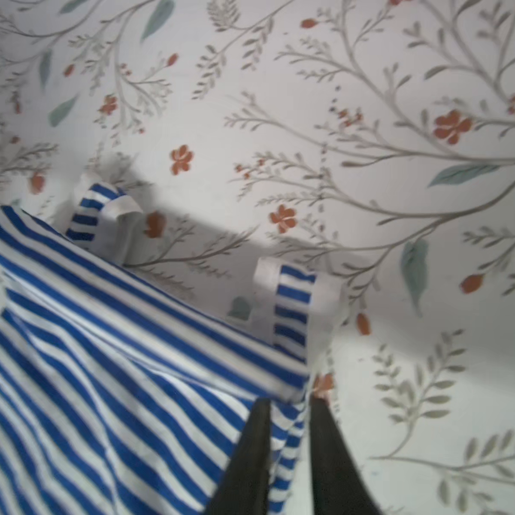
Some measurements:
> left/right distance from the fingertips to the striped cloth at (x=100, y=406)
93mm left
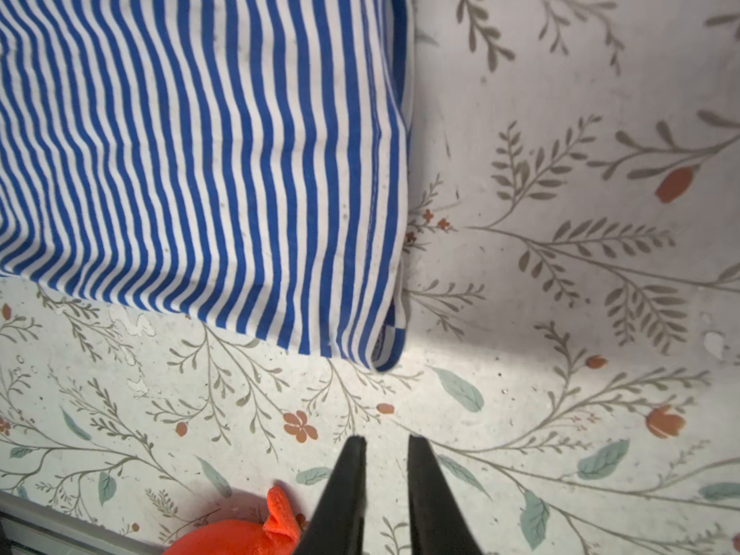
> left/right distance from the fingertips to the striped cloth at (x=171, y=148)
91mm left
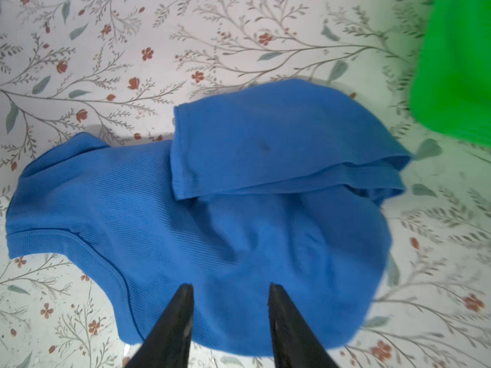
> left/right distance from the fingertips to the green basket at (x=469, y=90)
169mm right
